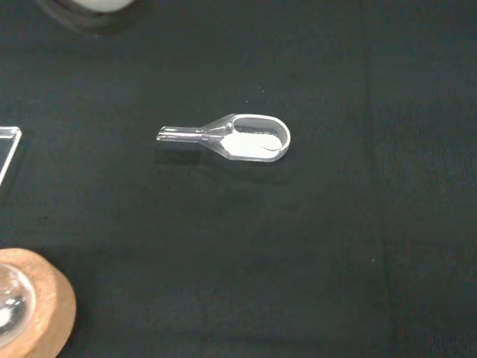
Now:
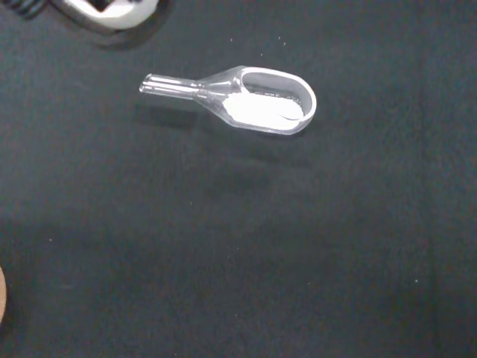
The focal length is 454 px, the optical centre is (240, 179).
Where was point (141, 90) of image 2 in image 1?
[158, 139]
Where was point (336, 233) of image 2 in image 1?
[313, 232]
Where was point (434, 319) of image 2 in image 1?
[388, 286]
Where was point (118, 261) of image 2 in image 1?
[155, 267]
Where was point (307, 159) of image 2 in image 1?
[287, 179]
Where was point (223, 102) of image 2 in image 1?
[220, 142]
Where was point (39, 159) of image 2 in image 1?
[86, 199]
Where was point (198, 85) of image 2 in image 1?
[201, 131]
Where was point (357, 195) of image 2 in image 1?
[327, 201]
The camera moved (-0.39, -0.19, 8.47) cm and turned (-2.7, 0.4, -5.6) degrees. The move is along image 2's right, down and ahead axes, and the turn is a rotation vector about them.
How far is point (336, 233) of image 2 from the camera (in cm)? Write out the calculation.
In image 1: (313, 232)
Lens distortion: small
Corrected for the turn = (313, 232) rotated by (2.7, -0.4, 5.6) degrees = (305, 217)
Disparity in x = 305 − 336 = -31 px
Pixels from centre = 305 − 240 = 65 px
Depth = (focal length × move right − pixels from centre × move ahead) ÷ disparity = (454 × (-0.39) − 65 × 8.47) ÷ (-31) = (-177.06 − 550.55) ÷ (-31) = -727.61 ÷ (-31) = 23.5 cm
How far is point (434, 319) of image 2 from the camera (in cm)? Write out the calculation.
In image 1: (388, 286)
Lens distortion: small
Corrected for the turn = (388, 286) rotated by (2.7, -0.4, 5.6) degrees = (373, 277)
Disparity in x = 373 − 434 = -61 px
Pixels from centre = 373 − 240 = 133 px
Depth = (focal length × move right − pixels from centre × move ahead) ÷ disparity = (454 × (-0.39) − 133 × 8.47) ÷ (-61) = (-177.06 − 1126.51) ÷ (-61) = -1303.57 ÷ (-61) = 21.4 cm
